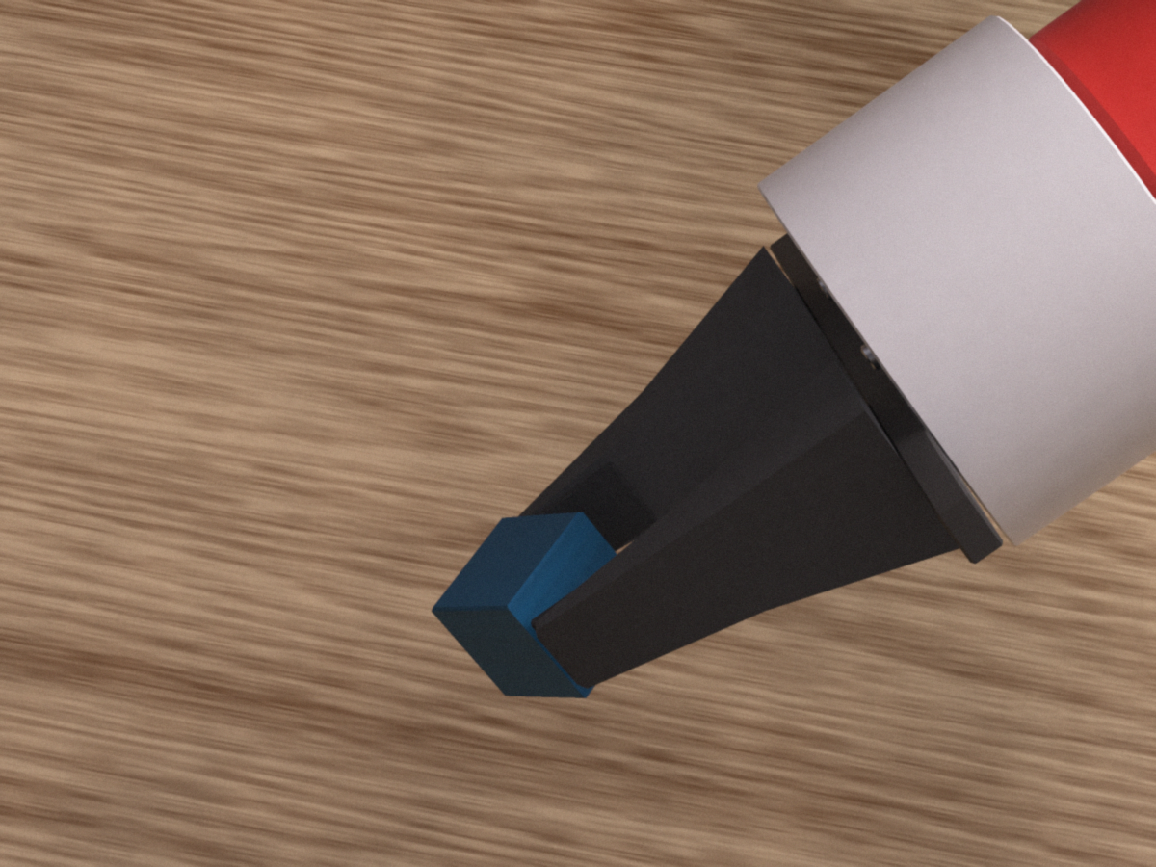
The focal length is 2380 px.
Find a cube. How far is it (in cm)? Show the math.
Position in the image: (517, 594)
Edges: (505, 694), (535, 516)
Size in pixels = sqrt((535 - 505)^2 + (694 - 516)^2) = 181 px
Actual size ≈ 3.4 cm
Depth = focal length * actual size / size in pixels = 2380 * 3.4 / 181 = 44.7 cm
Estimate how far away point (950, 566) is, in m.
0.656
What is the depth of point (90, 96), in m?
0.731
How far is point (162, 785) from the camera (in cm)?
61.5
